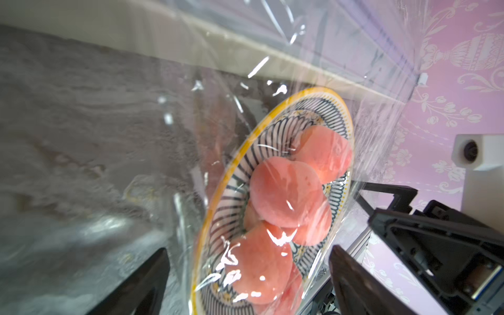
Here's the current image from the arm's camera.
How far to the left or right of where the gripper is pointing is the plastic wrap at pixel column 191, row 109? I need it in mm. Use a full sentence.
The lateral move that lines the hand up with the plastic wrap at pixel column 191, row 109 is 35 mm to the left.
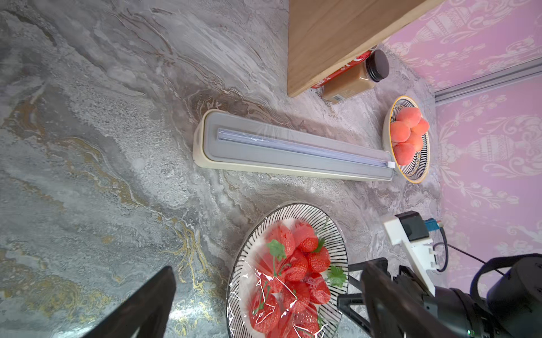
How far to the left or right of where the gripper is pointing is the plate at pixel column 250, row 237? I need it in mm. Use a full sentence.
The lateral move that lines the hand up with the plate at pixel column 250, row 237 is 24 mm to the left.
